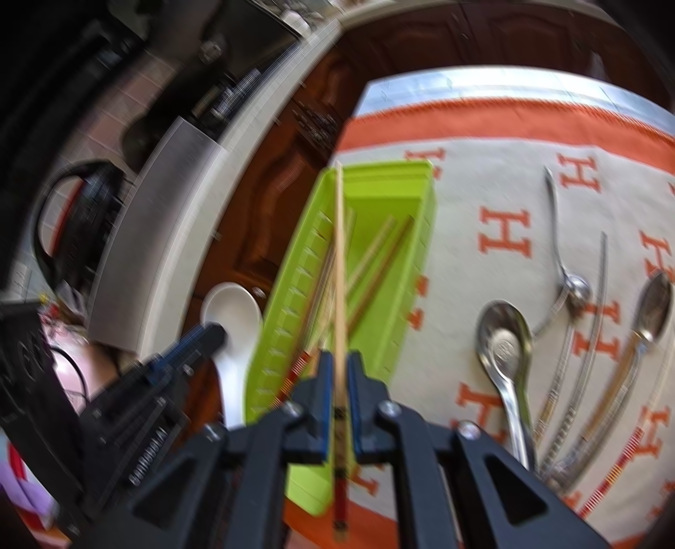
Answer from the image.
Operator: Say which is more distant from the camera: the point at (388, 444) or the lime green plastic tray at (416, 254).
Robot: the lime green plastic tray at (416, 254)
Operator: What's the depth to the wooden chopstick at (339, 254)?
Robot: 6.0in
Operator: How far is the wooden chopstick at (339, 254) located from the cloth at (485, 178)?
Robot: 6.8in
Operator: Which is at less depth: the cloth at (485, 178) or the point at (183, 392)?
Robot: the point at (183, 392)
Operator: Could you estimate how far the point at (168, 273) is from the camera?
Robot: 10.8in
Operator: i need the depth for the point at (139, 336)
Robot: 11.2in
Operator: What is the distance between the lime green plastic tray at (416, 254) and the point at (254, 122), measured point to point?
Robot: 13.4in
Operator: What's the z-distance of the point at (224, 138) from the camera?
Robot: 13.7in
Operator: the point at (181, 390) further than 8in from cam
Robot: no
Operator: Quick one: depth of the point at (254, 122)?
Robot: 12.9in
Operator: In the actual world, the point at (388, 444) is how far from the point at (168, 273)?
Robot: 12.5in
